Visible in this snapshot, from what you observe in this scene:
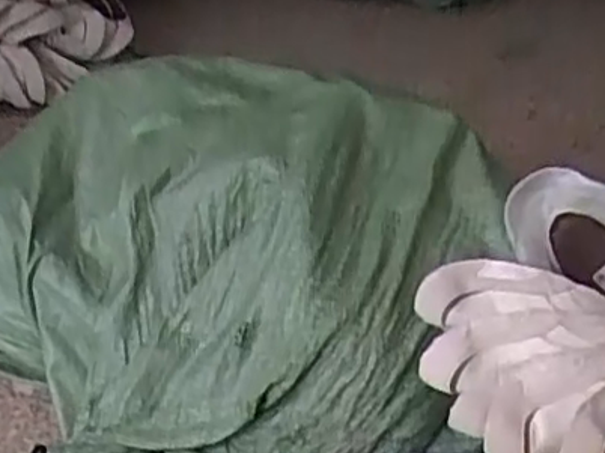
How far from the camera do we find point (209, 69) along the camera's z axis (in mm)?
973

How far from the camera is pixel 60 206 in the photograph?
1.05 meters

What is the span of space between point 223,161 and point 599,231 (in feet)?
1.25

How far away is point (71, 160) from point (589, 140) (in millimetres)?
916

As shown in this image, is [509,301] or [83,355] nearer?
[509,301]

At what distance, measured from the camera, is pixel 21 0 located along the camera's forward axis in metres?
1.62

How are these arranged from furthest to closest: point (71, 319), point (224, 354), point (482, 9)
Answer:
1. point (482, 9)
2. point (71, 319)
3. point (224, 354)

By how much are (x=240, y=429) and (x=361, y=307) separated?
0.19 meters

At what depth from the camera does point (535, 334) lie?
0.80 m

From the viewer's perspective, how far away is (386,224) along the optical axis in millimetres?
867

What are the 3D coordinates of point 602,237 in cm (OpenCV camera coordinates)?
(28.3, 1.1, 85.5)

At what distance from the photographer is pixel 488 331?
80.7cm

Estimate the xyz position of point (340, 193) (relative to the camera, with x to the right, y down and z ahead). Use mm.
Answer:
(37, -32, 865)

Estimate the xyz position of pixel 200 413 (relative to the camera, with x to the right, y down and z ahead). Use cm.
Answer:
(-11.0, 20.3, 92.4)

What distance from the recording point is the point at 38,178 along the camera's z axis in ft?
3.43

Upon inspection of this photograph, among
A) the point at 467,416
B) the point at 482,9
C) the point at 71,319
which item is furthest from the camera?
the point at 482,9

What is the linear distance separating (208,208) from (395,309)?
244mm

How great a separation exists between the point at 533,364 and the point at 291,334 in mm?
246

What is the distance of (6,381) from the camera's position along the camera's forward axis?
1.08 meters

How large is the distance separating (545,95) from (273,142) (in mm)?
620

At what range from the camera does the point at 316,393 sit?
0.88 metres

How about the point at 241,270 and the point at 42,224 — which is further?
the point at 42,224

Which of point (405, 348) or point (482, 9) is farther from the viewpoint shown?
point (482, 9)
